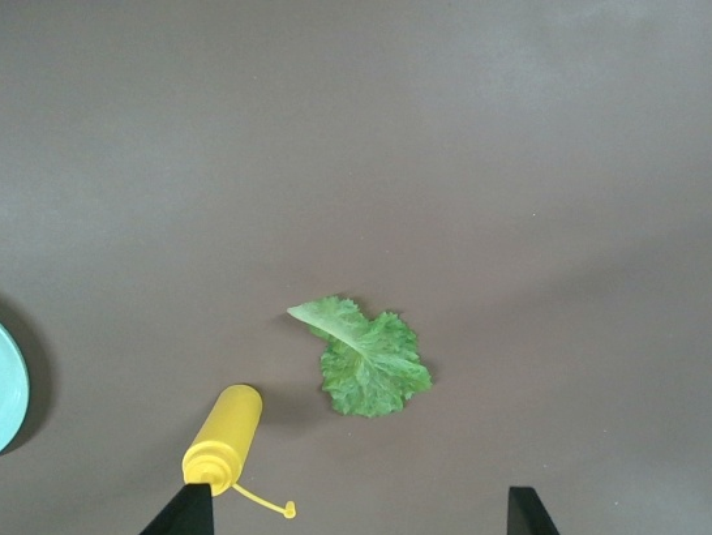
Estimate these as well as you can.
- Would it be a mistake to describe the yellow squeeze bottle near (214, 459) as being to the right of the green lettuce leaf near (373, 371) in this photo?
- Yes
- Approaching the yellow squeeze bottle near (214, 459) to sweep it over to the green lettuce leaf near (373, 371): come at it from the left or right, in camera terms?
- Left
